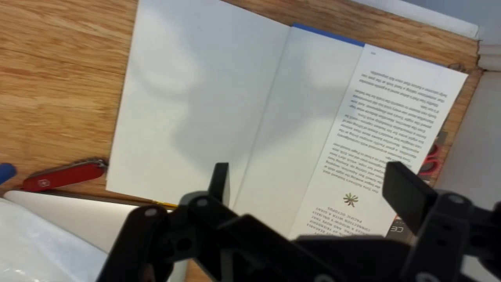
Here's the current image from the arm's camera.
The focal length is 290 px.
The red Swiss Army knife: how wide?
roughly 24 mm

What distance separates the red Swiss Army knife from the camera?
I'd say 332 mm.

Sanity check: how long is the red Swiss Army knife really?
I'd say 107 mm.

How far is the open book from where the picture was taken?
337 mm, roughly.

